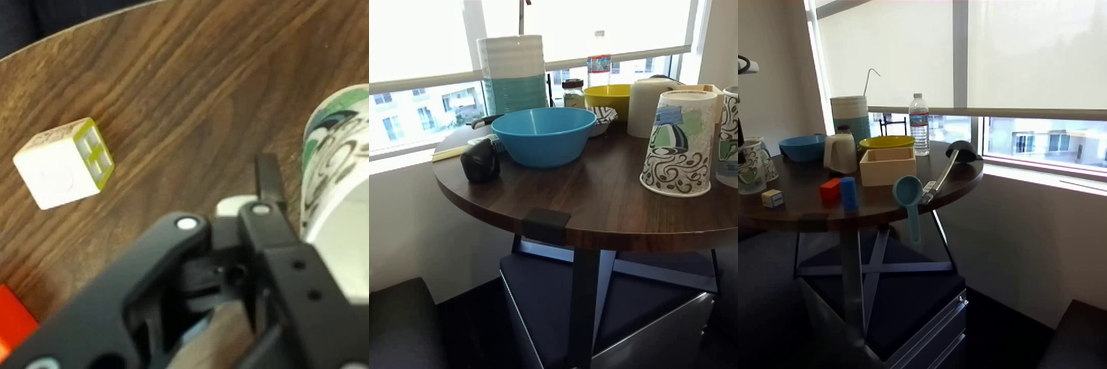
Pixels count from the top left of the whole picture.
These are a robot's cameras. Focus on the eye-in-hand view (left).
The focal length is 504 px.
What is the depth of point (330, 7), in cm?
22.9
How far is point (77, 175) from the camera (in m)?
0.230
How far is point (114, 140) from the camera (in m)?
0.254
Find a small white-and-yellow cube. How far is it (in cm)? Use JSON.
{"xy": [59, 170], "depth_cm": 22.9}
